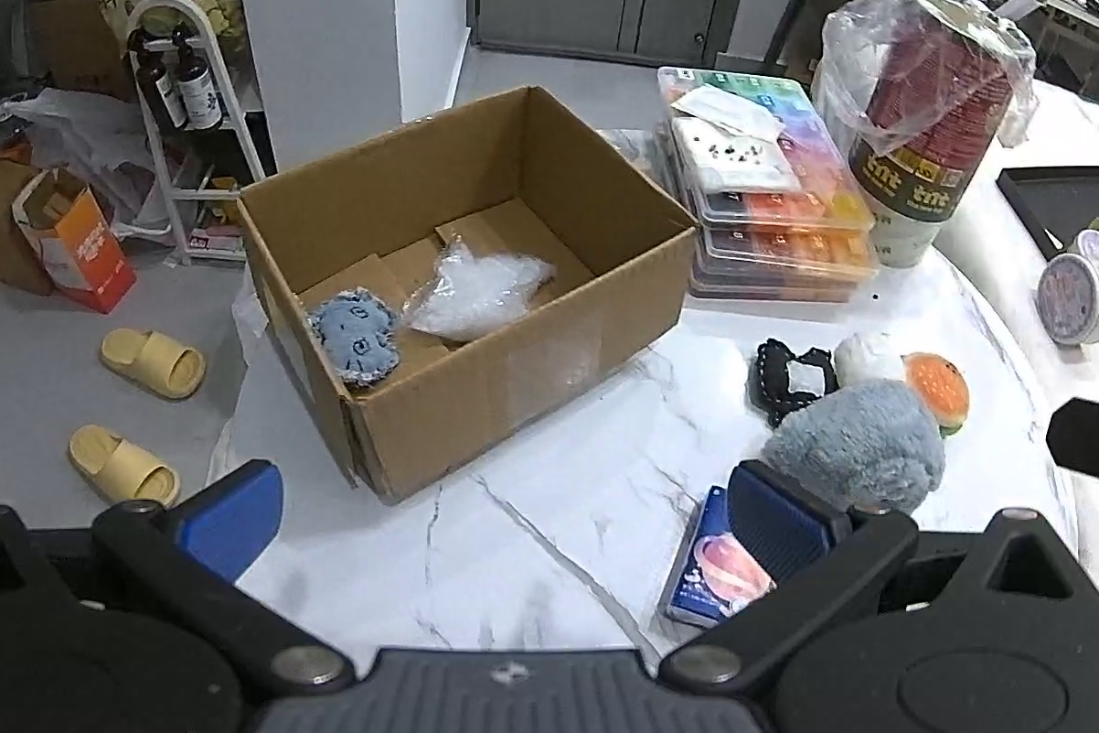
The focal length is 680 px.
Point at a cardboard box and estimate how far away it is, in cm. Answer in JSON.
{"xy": [506, 173], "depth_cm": 46.3}
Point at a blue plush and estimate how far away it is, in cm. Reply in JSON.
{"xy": [868, 442], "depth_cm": 29.6}
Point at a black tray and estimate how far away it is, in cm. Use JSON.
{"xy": [1050, 198], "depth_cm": 94.0}
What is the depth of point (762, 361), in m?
0.403
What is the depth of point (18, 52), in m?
1.312
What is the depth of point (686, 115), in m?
0.470
